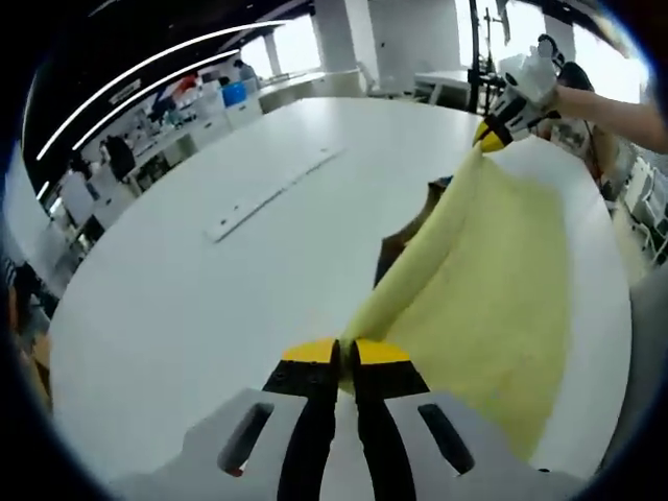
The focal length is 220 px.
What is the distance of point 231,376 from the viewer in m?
0.150

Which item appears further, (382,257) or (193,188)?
(193,188)

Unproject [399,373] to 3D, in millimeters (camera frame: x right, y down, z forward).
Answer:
(23, 51, 78)

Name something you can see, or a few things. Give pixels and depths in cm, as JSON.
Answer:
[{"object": "white table", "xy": [209, 303], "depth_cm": 20.4}, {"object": "long thin white strip", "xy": [266, 195], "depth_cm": 32.0}, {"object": "pale yellow garment", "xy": [491, 282], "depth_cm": 16.3}]

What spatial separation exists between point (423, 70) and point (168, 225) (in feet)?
9.452

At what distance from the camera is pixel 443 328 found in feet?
0.478

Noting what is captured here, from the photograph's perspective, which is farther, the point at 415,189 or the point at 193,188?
the point at 193,188

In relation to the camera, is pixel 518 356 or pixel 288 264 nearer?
pixel 518 356

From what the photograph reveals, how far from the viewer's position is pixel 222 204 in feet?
1.084

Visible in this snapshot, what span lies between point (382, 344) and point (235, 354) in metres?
0.139

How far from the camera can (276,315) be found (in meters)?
0.188

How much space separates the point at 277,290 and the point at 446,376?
0.543 ft

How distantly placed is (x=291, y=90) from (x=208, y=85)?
107.0cm

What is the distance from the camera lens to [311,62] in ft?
11.637

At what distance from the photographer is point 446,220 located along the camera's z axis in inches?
7.81

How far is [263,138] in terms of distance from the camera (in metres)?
0.534

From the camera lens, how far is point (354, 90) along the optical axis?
2651 millimetres

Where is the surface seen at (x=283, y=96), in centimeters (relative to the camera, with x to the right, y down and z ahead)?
(-72.6, -181.5, 215.9)
